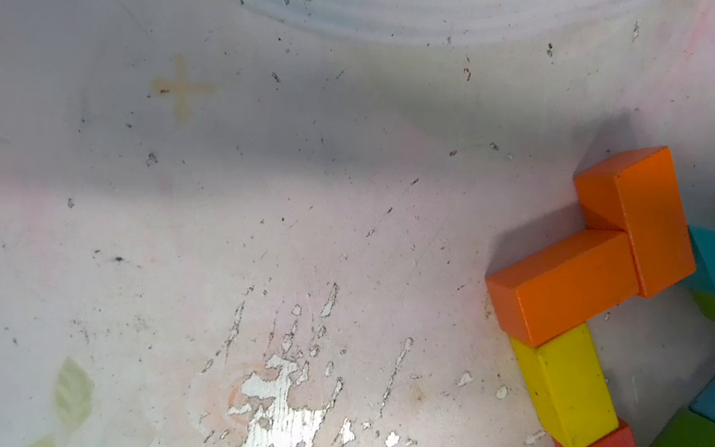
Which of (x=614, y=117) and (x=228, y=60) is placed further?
(x=614, y=117)

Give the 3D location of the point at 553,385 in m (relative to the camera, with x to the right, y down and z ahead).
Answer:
(0.094, 0.073, 0.193)

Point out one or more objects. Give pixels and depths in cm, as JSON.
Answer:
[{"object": "heart", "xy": [633, 370], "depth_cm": 23.2}]

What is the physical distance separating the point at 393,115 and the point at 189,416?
0.529 ft

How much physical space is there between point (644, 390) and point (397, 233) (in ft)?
0.576

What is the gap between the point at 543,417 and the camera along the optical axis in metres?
0.213

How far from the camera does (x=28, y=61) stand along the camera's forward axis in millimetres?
178

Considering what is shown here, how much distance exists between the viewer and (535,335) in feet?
0.616

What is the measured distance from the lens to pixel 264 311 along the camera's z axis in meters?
0.197

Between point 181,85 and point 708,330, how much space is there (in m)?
0.307

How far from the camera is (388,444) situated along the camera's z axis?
211 millimetres

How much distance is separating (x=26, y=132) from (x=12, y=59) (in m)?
0.026

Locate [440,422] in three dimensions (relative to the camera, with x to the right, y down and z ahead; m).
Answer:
(0.044, 0.099, 0.214)

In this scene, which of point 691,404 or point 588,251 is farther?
point 691,404

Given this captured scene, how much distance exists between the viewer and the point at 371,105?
7.80 inches

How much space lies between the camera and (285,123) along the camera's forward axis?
0.193 meters

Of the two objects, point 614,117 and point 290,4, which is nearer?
point 290,4

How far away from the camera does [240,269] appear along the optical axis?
0.194 m
